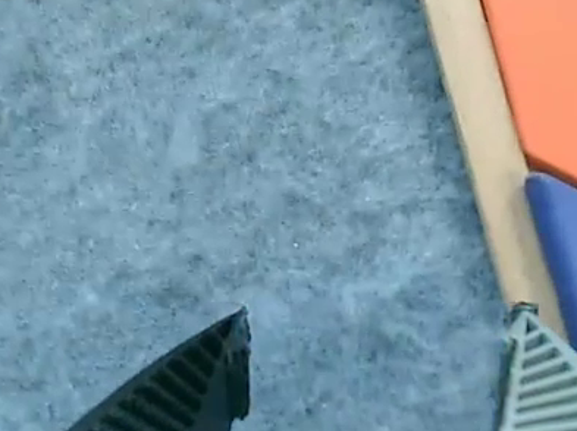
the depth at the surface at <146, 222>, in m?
Its depth is about 0.144 m.
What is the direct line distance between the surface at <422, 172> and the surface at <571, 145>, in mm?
They're about 28 mm apart.
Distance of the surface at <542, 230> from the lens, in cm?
Its depth is about 12.3 cm.
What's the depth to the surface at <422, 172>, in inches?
5.3 in, roughly.
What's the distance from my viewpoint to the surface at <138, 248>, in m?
Somewhere near 0.144 m.
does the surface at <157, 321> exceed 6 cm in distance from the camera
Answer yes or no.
yes
